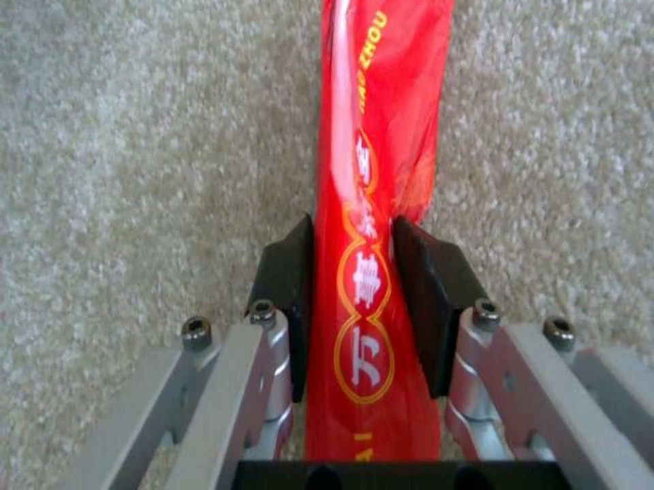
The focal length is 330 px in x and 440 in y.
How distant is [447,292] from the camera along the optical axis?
89 millimetres

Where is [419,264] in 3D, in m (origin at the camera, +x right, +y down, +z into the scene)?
(0.029, 0.005, 0.104)

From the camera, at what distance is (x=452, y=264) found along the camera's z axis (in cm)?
9.8

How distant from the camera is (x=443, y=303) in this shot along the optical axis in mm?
89

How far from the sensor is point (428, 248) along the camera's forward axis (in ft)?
0.338

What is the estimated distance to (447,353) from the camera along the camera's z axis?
0.090 metres

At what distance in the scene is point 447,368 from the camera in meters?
0.091

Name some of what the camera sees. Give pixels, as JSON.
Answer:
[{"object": "red wrapper", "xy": [370, 205]}, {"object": "floor", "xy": [135, 171]}]

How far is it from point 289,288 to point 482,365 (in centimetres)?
5.2

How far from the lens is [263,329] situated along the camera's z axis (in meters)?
0.078

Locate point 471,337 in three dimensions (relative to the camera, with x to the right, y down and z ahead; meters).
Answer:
(0.036, 0.017, 0.081)

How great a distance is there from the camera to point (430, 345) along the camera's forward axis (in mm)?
95
